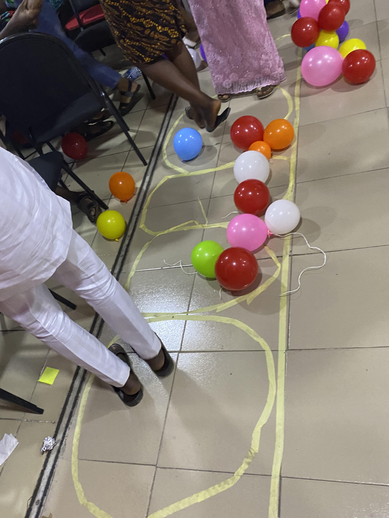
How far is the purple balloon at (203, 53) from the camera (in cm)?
342.4
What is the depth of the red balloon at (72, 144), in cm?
296.9
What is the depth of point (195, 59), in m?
3.199
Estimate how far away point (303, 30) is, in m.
2.670
